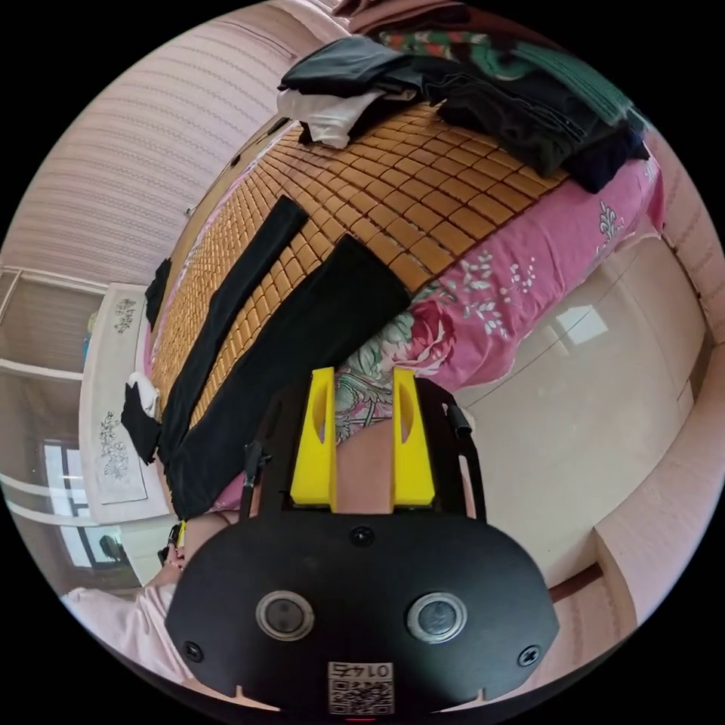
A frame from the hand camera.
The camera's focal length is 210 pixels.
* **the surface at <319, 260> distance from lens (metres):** 0.249
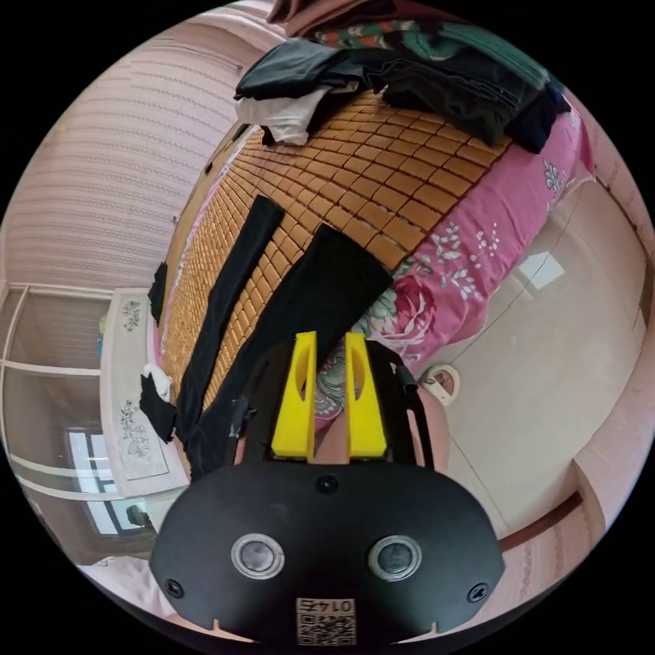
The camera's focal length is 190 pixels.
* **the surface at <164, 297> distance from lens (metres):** 1.215
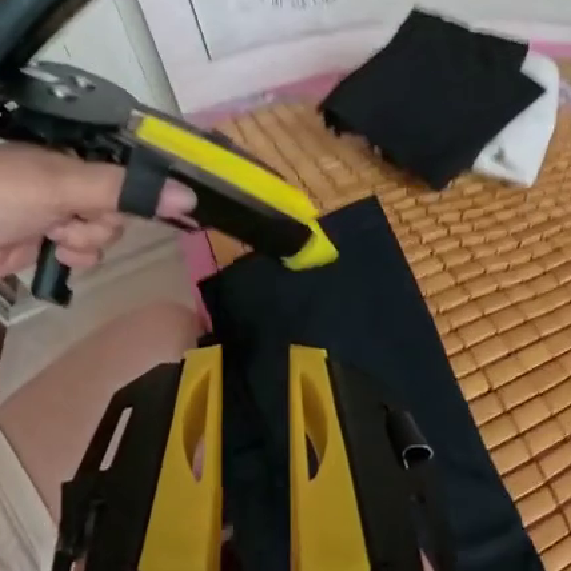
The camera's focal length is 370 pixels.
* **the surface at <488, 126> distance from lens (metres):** 0.516
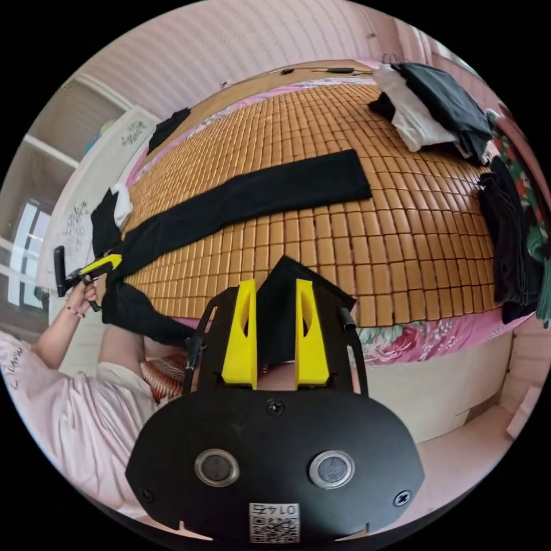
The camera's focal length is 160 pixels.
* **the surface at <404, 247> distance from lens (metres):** 0.199
